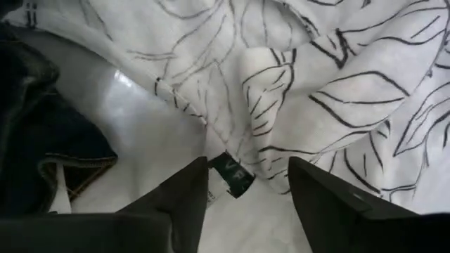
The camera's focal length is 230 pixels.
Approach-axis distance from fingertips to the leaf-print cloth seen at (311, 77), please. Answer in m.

0.024 metres.

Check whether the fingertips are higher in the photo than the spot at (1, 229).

Yes.

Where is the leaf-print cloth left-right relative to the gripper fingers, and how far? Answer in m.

0.034 metres to the right.

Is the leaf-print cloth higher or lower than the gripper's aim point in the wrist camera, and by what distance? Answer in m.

0.040 metres up.

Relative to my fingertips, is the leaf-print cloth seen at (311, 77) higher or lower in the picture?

Higher.

